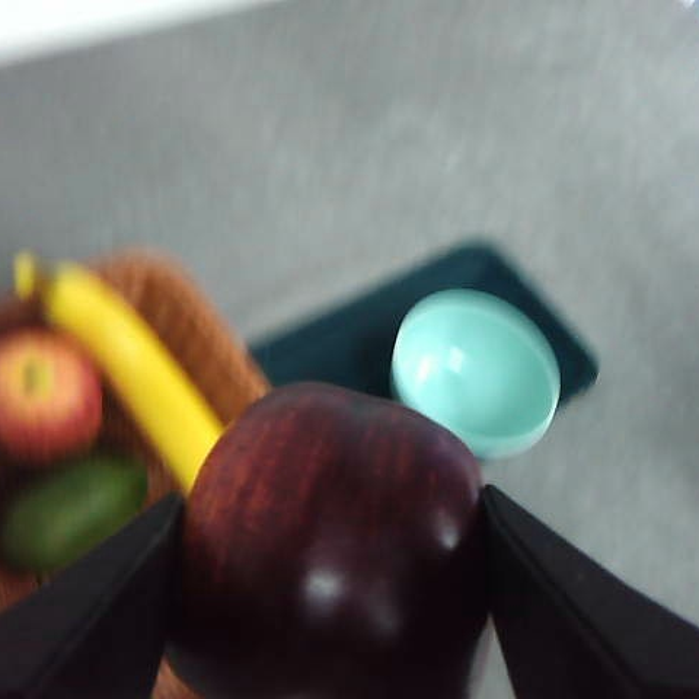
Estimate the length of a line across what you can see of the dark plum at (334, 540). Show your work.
Physical size ≈ 4.5 cm
Edge pixels: (184, 540), (474, 540)
Size in pixels = 474 - 184 = 290 px
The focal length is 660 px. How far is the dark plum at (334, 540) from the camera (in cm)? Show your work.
Depth = focal length · physical size / size in pixels = 660 · 4.5 / 290 = 10.2 cm
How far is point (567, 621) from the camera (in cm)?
8.2
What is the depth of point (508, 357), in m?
0.494
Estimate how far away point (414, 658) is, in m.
0.093
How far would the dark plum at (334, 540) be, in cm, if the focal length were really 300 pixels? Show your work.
Depth = focal length · physical size / size in pixels = 300 · 4.5 / 290 = 4.7 cm
